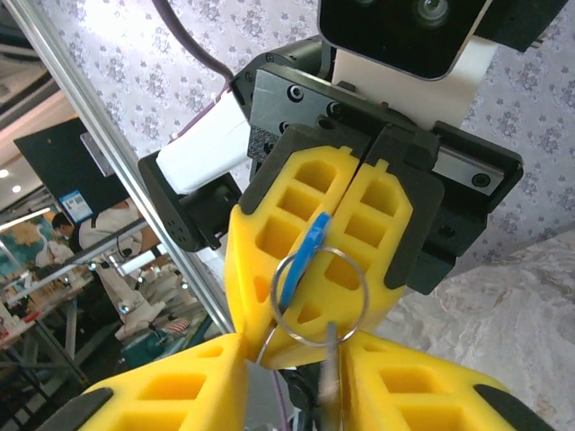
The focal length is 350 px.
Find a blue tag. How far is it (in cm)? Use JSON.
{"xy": [314, 238], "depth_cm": 8.6}
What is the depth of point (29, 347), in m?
3.251
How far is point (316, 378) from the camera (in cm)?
45.4
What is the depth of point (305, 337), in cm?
8.5
